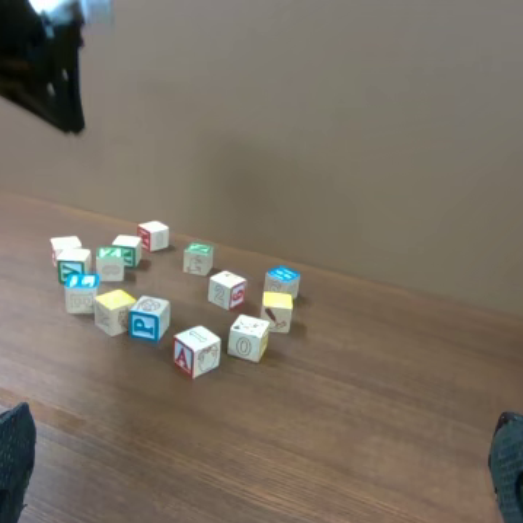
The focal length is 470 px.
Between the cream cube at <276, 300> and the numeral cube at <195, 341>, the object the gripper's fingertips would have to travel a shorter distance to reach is the numeral cube.
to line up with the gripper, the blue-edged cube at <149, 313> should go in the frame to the right.
